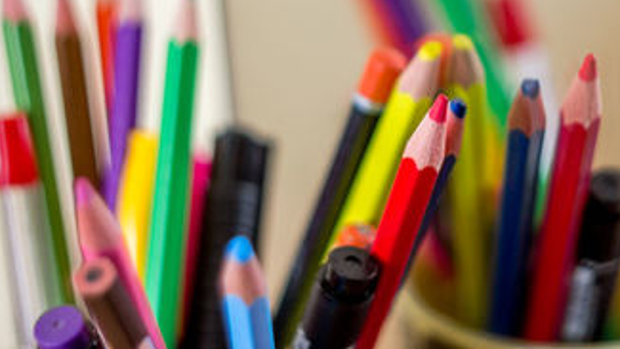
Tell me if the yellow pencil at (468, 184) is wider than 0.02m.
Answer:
no
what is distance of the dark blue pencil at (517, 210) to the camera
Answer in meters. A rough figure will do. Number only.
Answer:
0.32
